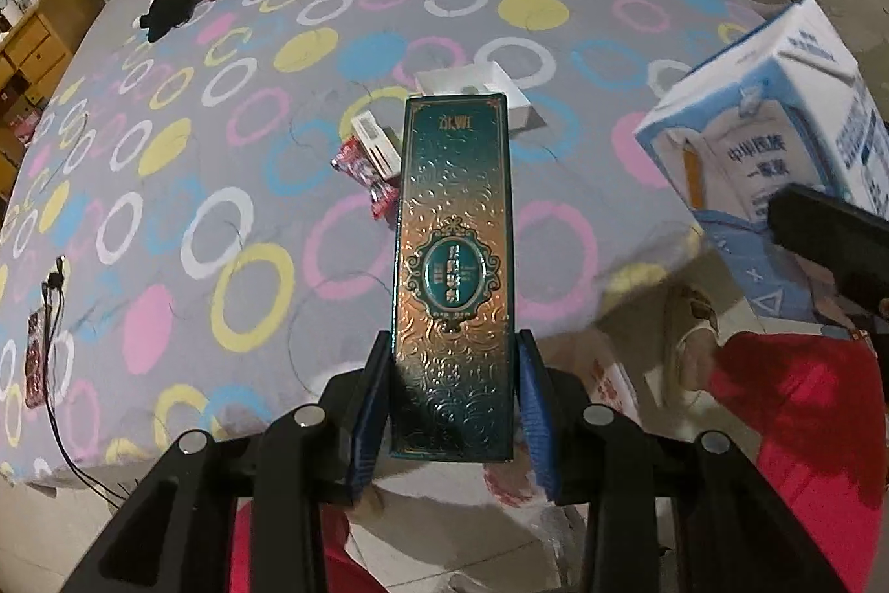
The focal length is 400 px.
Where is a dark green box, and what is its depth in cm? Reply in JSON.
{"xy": [451, 388], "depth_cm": 10.6}
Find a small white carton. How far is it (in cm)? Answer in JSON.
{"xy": [782, 108], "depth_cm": 5.7}
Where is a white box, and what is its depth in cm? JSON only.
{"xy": [477, 79], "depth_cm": 44.8}
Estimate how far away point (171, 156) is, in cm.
46.7
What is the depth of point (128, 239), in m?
0.408
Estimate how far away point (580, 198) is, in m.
0.369
